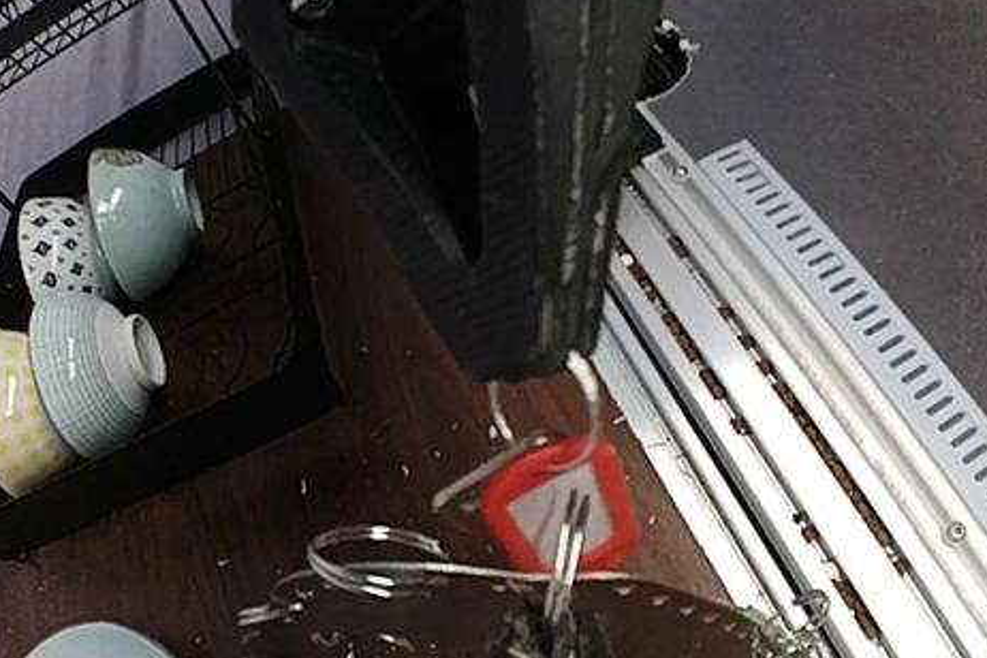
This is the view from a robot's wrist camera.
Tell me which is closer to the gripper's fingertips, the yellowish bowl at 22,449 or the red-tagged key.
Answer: The red-tagged key
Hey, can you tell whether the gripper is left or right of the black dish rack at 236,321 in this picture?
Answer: Right
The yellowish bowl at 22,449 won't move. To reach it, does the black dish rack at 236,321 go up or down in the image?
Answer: Down
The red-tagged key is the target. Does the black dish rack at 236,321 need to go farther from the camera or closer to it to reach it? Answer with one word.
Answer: Closer
